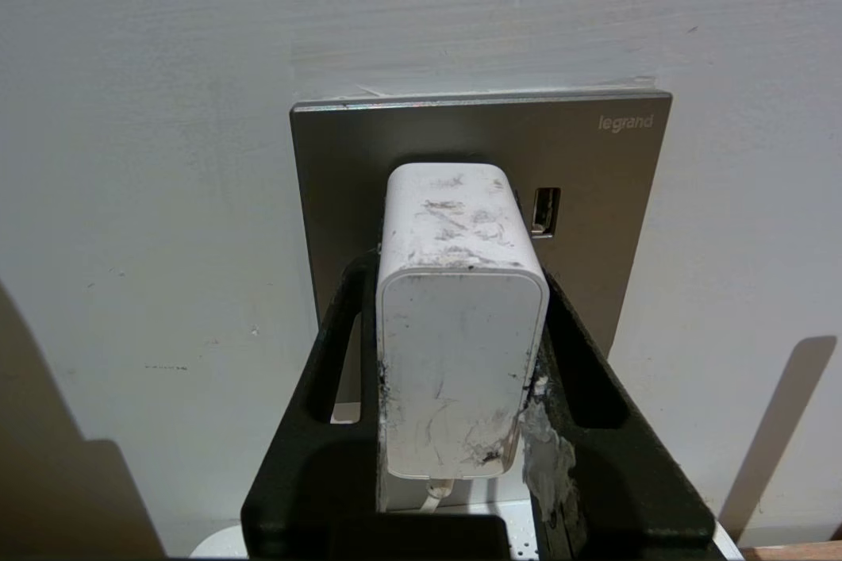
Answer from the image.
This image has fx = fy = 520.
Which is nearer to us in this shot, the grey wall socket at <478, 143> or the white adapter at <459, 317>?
It's the white adapter.
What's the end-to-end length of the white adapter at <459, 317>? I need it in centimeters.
My estimate is 7.2 centimeters.
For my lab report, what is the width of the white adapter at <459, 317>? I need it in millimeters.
Close to 31 millimeters.
